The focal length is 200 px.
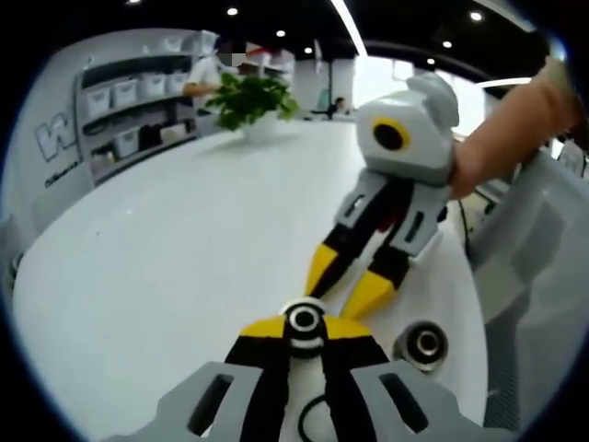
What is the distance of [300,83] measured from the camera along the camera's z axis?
3697 millimetres

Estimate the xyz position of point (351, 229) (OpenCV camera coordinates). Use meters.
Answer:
(0.039, 0.003, 0.150)

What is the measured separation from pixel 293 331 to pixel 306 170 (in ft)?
1.15

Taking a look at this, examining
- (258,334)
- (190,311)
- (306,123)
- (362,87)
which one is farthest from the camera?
(362,87)

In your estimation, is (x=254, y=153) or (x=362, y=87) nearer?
(x=254, y=153)

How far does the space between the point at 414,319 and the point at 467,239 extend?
0.541 ft

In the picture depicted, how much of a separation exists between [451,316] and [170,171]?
67.9 cm

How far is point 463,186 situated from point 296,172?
31.9 cm

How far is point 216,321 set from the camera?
0.14m

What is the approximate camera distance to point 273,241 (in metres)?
0.22

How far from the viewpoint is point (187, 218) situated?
260 millimetres

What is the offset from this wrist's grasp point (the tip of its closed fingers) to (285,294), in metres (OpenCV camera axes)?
(-0.017, 0.000, 0.045)

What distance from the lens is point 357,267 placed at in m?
0.18

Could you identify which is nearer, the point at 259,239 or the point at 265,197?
the point at 259,239

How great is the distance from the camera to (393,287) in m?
0.11

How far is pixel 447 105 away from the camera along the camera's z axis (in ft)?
0.28

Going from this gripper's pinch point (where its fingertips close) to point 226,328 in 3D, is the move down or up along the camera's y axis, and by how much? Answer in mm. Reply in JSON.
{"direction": "down", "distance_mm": 22}

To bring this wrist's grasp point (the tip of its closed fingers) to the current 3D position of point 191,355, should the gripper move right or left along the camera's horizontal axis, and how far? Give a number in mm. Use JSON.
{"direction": "left", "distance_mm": 86}

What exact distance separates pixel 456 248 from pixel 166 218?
0.43 m

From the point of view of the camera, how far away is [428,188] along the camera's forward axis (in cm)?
12.4

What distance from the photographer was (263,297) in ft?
0.52

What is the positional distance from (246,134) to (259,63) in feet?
9.57

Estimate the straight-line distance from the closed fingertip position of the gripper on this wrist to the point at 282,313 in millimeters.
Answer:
21

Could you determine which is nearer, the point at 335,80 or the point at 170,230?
the point at 170,230

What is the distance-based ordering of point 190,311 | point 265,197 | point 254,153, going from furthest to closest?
point 254,153 → point 265,197 → point 190,311

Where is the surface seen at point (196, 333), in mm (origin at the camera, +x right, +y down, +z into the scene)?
(-84, 86, 123)

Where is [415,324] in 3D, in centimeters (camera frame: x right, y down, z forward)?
(8.4, 7.2, 11.2)
